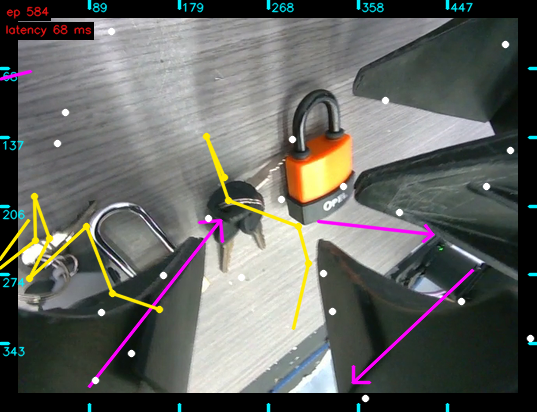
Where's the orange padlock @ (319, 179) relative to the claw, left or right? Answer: Right
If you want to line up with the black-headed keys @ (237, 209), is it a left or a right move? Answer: Left
